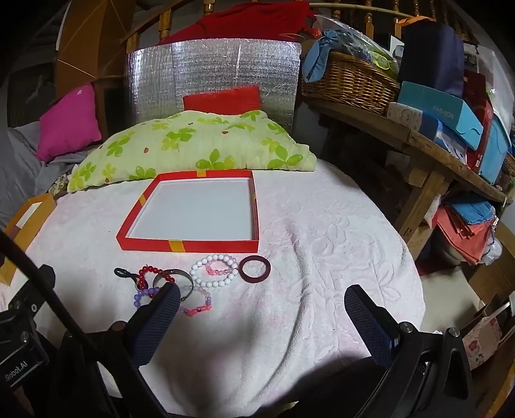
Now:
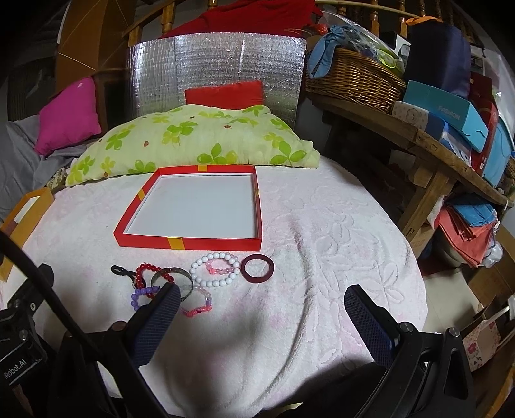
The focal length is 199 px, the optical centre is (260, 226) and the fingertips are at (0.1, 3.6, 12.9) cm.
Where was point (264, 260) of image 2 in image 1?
[261, 261]
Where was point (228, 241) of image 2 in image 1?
[226, 244]
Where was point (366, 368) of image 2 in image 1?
[361, 363]
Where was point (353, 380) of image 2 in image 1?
[348, 375]
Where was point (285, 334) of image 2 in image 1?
[282, 331]
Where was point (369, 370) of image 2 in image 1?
[365, 365]
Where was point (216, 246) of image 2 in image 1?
[215, 248]
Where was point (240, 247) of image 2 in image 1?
[238, 249]
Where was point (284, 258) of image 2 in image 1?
[281, 258]
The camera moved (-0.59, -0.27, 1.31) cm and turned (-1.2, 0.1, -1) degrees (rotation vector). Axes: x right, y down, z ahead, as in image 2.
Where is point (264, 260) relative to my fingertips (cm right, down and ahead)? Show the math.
Same point in image 1: (261, 261)
Lens distortion: small
Without the rotation = (261, 261) rotated by (1.2, -0.1, 1) degrees = (260, 257)
Parallax in x = 260 − 264 = -4 px, too small to triangulate
Depth ≈ 31.2 cm
Right of the camera = (x − centre x) × depth / focal length = (264 − 260) × 31.2 / 199 = 0.6 cm
Down from the camera = (y − centre y) × depth / focal length = (260 − 226) × 31.2 / 199 = 5.3 cm
From the fingertips = (right, down, depth) − fingertips = (0.6, 5.3, 31.2) − (0.1, 3.6, 12.9) = (0.5, 1.7, 18.3) cm
If I closed now, would that point be between the fingertips? no
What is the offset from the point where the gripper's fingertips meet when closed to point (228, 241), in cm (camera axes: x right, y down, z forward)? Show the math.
Same point in image 1: (226, 244)
Lens distortion: small
Without the rotation = (226, 244) rotated by (1.2, -0.1, 1) degrees = (225, 239)
Parallax in x = 225 − 228 = -3 px, too small to triangulate
Depth ≈ 31.1 cm
Right of the camera = (x − centre x) × depth / focal length = (228 − 260) × 31.1 / 199 = -5.0 cm
Down from the camera = (y − centre y) × depth / focal length = (241 − 226) × 31.1 / 199 = 2.3 cm
From the fingertips = (right, down, depth) − fingertips = (-5.0, 2.3, 31.1) − (0.1, 3.6, 12.9) = (-5.1, -1.3, 18.2) cm
If I closed now, would that point be between the fingertips? no
